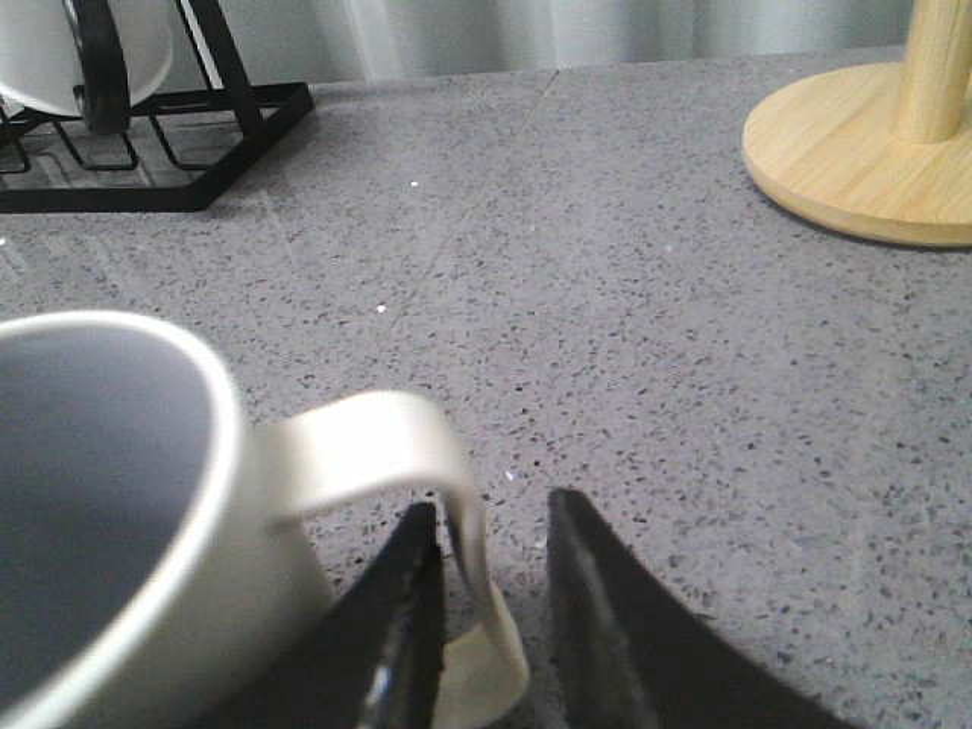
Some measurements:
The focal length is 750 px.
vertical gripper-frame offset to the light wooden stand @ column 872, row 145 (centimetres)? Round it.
up by 4
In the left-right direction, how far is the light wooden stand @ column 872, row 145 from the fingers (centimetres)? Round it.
right by 14
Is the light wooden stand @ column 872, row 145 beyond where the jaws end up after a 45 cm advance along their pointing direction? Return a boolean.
False
